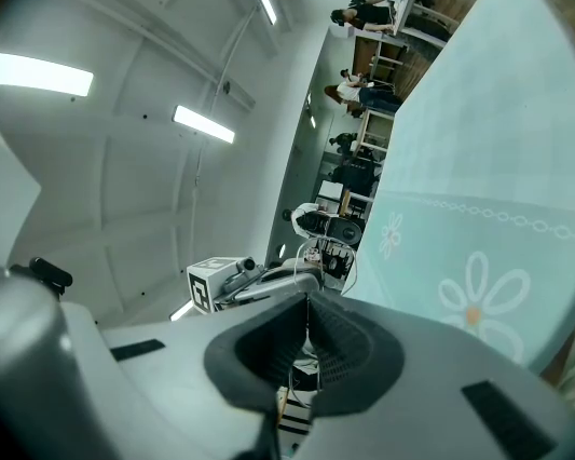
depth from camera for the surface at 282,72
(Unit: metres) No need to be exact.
Approximately 3.19 m.
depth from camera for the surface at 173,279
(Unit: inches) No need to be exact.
135 in.
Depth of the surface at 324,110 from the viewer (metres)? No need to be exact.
Roughly 5.10 m.
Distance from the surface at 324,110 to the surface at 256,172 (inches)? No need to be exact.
I'd say 151 in.
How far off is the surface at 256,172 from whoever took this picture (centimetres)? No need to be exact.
Close to 403 cm.
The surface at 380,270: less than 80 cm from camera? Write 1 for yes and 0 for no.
1
